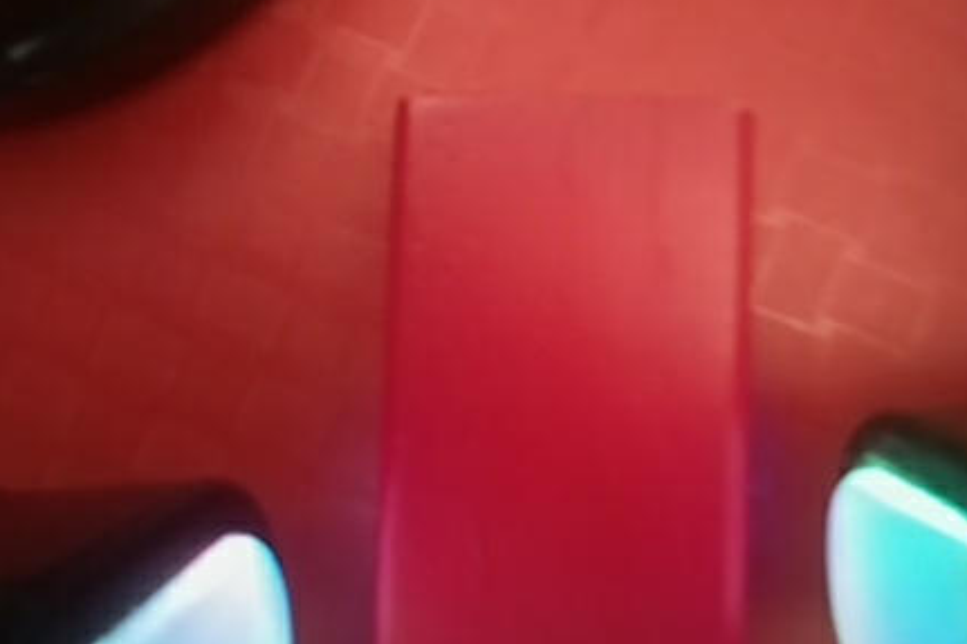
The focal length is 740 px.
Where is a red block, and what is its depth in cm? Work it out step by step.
Pixel: (564, 577)
Edges: (385, 440), (746, 447)
Span in pixels = sqrt((746 - 385)^2 + (447 - 440)^2) = 361 px
Actual span: about 2.8 cm
Distance from the camera = focal length * actual span / span in pixels = 740 * 2.8 / 361 = 5.7 cm
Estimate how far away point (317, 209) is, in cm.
7.1
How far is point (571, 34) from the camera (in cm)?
7.4
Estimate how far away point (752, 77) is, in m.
0.075
